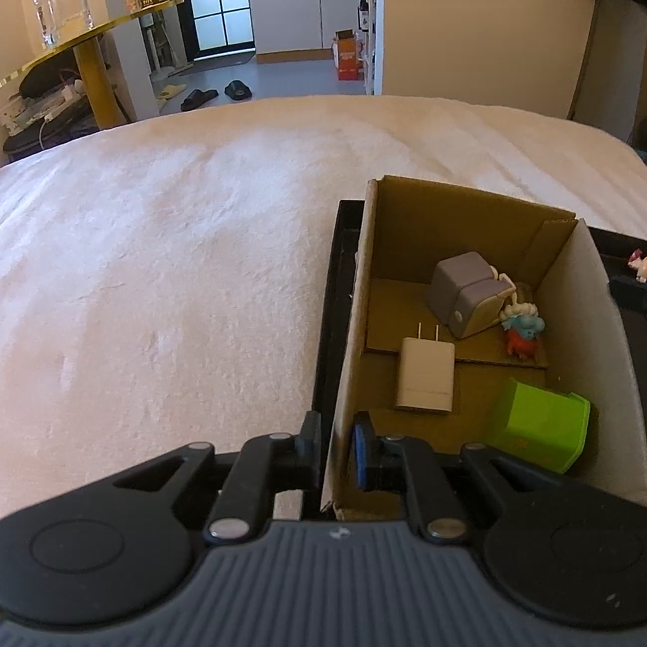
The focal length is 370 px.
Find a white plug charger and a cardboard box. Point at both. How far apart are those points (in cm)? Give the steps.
White plug charger: at (426, 360), depth ≈ 23.6 cm
Cardboard box: at (415, 223), depth ≈ 24.6 cm
Gap in the image plane ≈ 9.4 cm
Depth gap = 24.6 − 23.6 = 1.0 cm
Distance = √(gap in the image plane² + depth gap²) = √(9.4² + 1.0²) = 9.5 cm
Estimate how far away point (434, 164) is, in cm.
43.8
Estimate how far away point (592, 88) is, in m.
1.09
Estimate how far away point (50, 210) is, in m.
0.44
